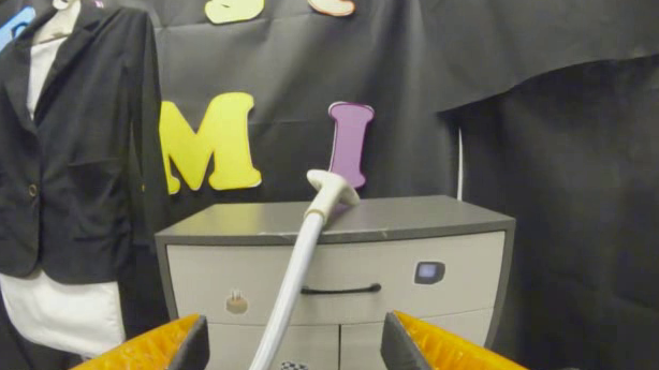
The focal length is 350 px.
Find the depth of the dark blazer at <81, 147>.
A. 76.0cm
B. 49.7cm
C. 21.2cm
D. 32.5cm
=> B
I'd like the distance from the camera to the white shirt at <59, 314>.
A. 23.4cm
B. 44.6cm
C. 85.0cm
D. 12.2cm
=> B
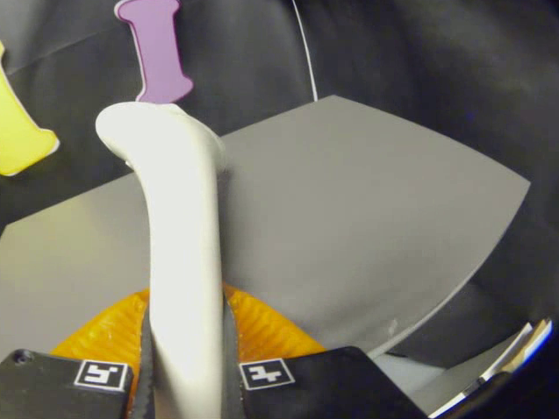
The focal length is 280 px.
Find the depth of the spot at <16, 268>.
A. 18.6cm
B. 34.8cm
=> A
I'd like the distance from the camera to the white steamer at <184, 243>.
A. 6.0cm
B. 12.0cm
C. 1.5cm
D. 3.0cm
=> B
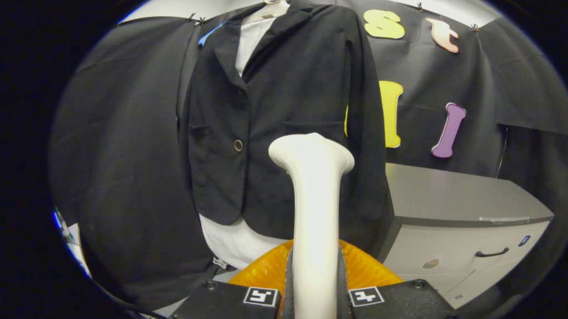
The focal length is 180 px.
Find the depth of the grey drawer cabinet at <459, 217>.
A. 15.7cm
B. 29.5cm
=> A
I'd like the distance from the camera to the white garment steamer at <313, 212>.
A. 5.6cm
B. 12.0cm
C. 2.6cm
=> B
